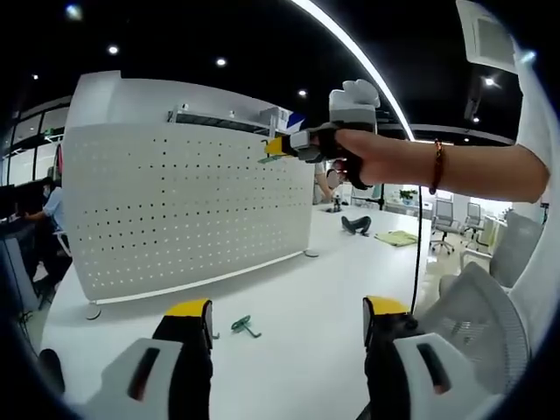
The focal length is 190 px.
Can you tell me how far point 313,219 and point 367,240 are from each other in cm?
46.6

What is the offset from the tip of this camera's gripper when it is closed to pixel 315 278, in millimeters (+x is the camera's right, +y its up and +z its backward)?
(87, -125, -356)

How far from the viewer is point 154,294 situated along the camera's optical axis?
0.319 metres

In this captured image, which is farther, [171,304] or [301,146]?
[171,304]

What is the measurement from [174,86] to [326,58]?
2.409 meters

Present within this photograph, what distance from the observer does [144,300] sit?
289 millimetres

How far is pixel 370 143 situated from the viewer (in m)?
0.190

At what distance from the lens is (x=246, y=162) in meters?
0.437

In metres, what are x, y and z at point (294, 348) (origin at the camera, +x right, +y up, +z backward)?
(0.016, -0.217, -0.242)

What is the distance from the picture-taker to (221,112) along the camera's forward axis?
2.615 metres

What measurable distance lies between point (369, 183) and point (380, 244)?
660mm

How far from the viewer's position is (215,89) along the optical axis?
242.6cm

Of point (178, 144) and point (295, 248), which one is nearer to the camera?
point (178, 144)

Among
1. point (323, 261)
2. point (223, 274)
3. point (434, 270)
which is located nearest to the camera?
point (223, 274)

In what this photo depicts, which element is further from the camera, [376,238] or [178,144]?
[376,238]

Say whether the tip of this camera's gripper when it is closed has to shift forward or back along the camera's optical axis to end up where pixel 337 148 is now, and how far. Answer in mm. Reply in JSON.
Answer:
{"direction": "forward", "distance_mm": 110}

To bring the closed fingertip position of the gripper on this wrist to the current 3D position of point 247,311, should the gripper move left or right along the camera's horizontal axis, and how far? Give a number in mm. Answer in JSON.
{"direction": "left", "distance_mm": 73}

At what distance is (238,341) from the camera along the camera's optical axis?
9.74 inches

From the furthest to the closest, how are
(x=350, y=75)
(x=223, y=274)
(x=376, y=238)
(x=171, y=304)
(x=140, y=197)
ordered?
(x=350, y=75) > (x=376, y=238) > (x=223, y=274) > (x=171, y=304) > (x=140, y=197)

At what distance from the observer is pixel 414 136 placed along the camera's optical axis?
409.6 cm

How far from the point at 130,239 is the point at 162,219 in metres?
0.084

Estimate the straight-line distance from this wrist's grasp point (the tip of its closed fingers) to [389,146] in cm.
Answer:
18.7

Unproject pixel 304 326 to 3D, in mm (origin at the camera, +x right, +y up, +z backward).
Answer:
(38, -208, -296)

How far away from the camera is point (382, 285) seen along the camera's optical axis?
42.8 centimetres

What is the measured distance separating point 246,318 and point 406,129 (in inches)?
198.41

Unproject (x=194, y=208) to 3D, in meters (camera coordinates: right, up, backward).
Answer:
(-0.195, 0.012, -0.369)

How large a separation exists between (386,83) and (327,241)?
8.855 feet
